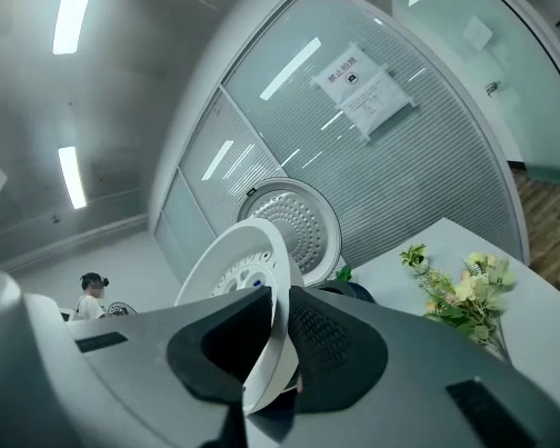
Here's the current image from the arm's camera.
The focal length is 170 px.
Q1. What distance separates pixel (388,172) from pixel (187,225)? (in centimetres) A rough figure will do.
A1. 223 cm

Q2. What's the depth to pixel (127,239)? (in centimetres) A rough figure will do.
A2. 273 cm

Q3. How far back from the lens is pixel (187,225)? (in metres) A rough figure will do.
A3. 2.05 m

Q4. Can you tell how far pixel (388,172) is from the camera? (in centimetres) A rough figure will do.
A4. 78 cm

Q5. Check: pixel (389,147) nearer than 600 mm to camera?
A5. no

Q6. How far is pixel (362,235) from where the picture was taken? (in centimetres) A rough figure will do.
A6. 97 cm

